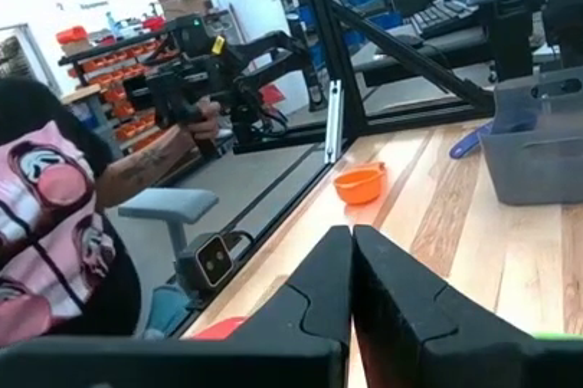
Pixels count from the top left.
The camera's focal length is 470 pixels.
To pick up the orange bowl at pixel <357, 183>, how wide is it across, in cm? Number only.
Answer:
6
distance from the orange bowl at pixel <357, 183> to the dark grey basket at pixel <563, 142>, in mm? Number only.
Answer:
229
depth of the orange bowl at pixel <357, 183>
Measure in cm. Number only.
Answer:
57
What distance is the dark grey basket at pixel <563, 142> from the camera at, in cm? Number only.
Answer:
42
